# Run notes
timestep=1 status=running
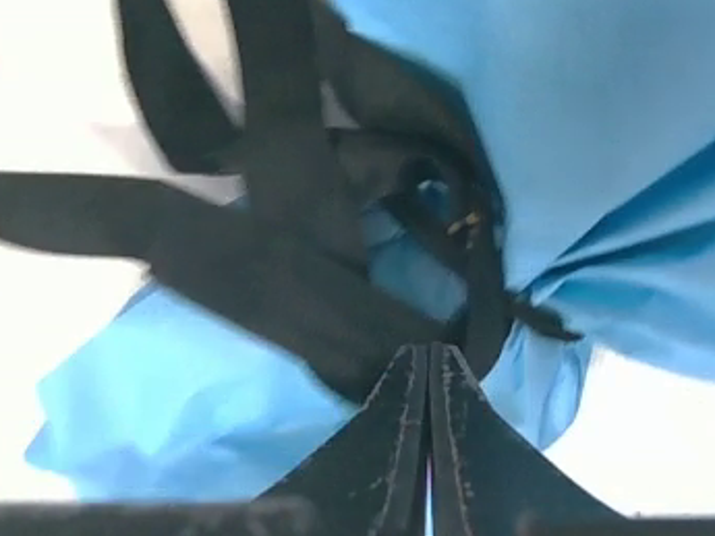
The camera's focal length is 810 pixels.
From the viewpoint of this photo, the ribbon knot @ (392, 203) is 19.4 cm away.
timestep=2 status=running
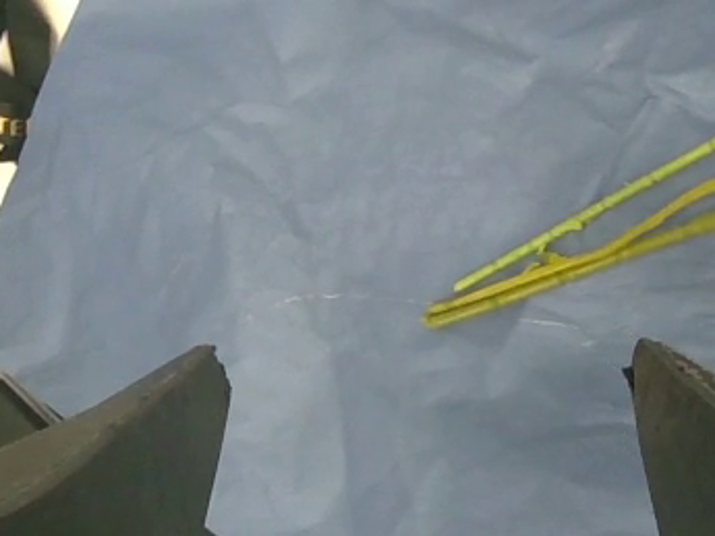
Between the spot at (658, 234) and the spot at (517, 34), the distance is 11.2 cm.
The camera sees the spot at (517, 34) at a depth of 35.7 cm.
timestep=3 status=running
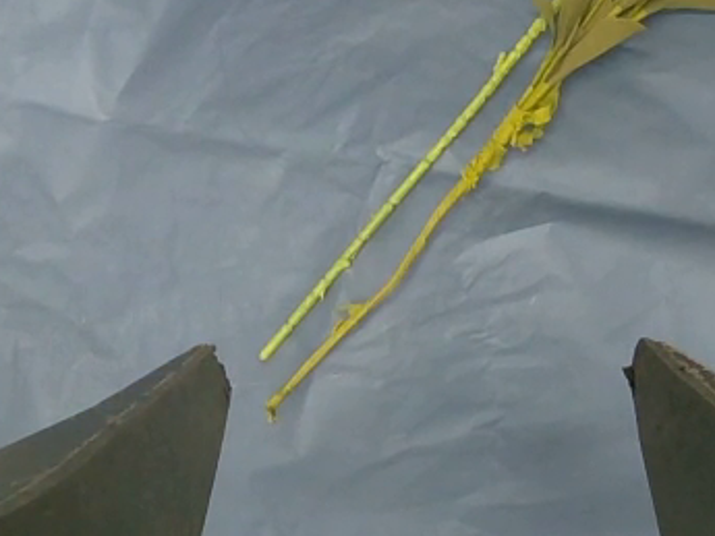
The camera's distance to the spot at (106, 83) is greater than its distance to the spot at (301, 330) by 6.9 cm.
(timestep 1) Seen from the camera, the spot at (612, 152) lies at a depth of 14.4 cm.
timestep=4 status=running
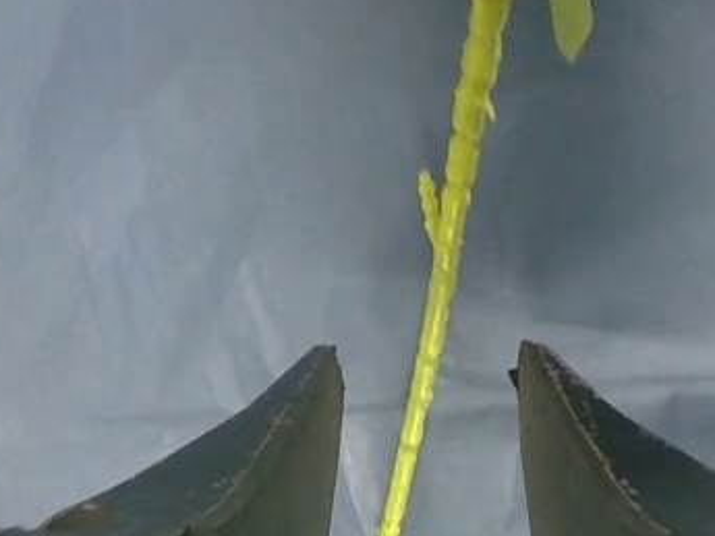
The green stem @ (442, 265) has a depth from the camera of 16.4 cm.
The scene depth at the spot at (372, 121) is 15.8 cm.
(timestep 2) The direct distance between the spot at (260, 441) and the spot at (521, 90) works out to 20.2 cm.
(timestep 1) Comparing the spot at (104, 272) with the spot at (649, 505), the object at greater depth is the spot at (104, 272).
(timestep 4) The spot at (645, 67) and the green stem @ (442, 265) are 5.5 cm apart.
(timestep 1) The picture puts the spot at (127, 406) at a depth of 21.6 cm.
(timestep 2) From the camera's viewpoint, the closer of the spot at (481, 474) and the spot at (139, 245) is the spot at (481, 474).
